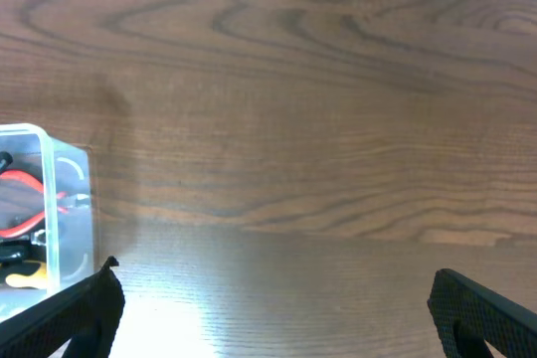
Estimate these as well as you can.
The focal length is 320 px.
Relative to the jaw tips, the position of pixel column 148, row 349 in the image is lower.
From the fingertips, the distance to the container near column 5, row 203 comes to 438 millimetres.
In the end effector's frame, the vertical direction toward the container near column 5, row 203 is down.
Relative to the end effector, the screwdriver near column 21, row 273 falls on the left.
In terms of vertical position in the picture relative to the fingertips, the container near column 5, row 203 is further up.
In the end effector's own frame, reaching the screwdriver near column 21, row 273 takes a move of 278 millimetres to the left, 171 millimetres down and 201 millimetres forward.
